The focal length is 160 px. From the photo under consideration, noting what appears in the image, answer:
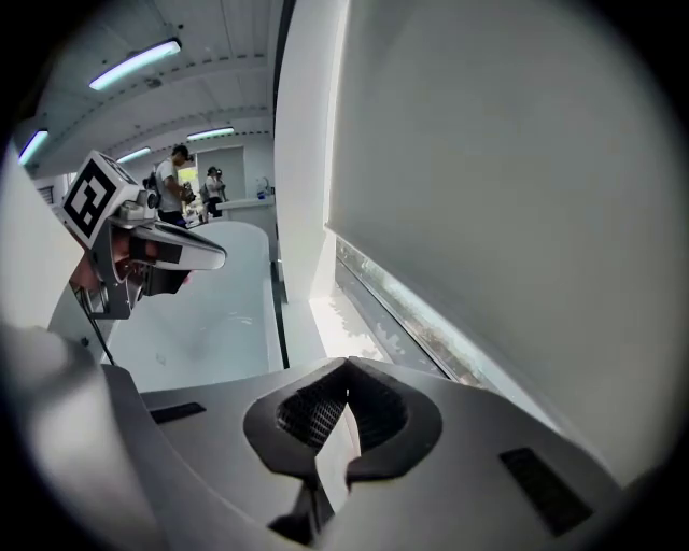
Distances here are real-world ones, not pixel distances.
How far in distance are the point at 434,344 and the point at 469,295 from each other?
37.4 centimetres

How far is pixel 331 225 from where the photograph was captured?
19.92 inches

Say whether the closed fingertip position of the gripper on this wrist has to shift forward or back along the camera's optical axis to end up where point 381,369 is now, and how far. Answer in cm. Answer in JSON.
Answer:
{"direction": "back", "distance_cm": 2.1}

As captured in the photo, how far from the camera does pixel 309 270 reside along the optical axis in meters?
0.624

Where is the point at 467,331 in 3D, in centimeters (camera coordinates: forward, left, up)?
(13.3, -11.7, -5.4)

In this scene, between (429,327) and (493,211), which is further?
(429,327)

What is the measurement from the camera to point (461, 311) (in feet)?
0.465

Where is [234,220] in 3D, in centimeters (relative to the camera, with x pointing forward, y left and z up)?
(133.8, 108.3, 53.9)

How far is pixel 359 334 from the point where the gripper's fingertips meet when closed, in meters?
0.452

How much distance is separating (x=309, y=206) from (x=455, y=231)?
47.6cm

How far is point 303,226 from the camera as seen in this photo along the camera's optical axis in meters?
0.536

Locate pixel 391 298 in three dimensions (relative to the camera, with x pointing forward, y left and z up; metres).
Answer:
(0.633, -0.176, -0.090)

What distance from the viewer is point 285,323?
0.550 m

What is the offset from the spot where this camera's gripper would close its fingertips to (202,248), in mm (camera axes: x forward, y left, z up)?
(31, 144, 82)

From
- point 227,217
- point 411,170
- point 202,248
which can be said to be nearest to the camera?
point 202,248

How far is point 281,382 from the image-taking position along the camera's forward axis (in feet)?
0.228

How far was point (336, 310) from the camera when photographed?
636 mm

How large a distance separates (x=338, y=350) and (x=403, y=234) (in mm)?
396

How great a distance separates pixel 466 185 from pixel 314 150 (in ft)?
1.587

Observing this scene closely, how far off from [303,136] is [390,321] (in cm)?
65.1

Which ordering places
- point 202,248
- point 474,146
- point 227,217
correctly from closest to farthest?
point 474,146 < point 202,248 < point 227,217

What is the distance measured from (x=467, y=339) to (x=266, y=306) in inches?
18.95

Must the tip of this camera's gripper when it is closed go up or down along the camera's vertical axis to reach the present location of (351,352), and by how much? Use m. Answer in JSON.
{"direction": "down", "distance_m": 0.178}

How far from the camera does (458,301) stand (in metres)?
0.146

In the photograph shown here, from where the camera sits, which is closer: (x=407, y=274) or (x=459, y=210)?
(x=459, y=210)

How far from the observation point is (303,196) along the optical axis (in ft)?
1.603
